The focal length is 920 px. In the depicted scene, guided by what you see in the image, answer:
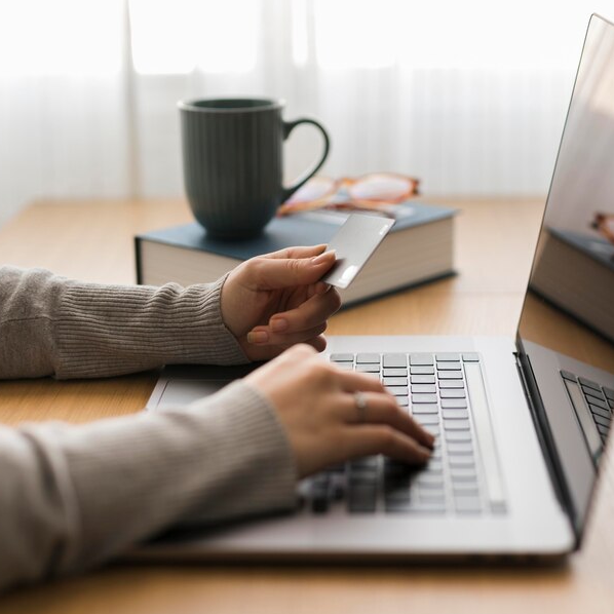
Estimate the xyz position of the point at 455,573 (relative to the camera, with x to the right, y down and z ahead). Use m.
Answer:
(0.08, 0.15, 0.52)

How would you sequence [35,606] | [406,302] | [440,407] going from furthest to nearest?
1. [406,302]
2. [440,407]
3. [35,606]

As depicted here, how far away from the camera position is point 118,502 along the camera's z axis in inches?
20.0

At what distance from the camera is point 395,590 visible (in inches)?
19.9

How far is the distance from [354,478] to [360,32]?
1230 millimetres

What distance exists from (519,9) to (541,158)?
0.27 m

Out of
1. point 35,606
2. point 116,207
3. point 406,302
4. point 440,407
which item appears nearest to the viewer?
point 35,606

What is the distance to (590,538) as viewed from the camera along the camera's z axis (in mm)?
564

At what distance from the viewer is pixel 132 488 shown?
0.51 metres

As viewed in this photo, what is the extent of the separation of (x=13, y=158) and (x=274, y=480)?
1334 millimetres

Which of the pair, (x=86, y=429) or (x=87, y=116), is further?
(x=87, y=116)

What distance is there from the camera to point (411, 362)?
0.81m

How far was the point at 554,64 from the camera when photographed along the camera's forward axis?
164 cm

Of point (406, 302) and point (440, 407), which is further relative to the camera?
point (406, 302)

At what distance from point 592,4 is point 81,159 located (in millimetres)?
951

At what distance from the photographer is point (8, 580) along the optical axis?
49cm

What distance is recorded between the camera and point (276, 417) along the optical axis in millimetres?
569

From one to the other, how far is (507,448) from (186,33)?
123 cm

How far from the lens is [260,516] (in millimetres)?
550

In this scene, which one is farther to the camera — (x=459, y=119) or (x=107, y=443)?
(x=459, y=119)

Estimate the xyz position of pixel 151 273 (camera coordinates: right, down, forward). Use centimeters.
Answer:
(-18, -4, 108)

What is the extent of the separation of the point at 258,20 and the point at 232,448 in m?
1.27

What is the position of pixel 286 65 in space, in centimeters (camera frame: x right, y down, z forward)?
(-4, -45, 169)
